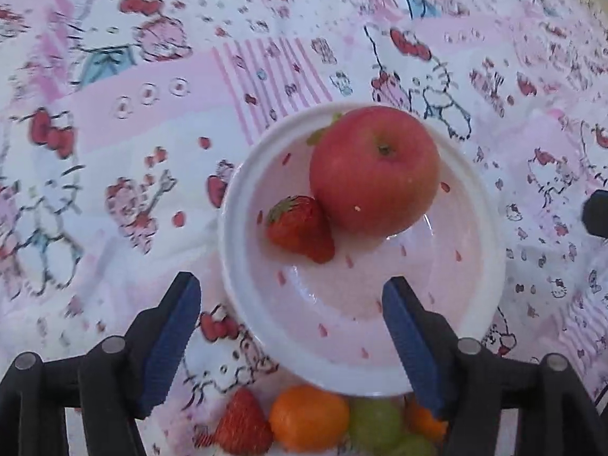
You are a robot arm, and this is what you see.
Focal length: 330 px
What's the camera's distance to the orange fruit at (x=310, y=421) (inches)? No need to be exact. Estimated at 6 inches.
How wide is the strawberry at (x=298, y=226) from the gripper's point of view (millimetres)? Looks like 42 millimetres.
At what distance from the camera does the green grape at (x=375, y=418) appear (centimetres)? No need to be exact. Approximately 14 centimetres.
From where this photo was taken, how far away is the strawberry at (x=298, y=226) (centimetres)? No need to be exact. It's roughly 19 centimetres from the lens.
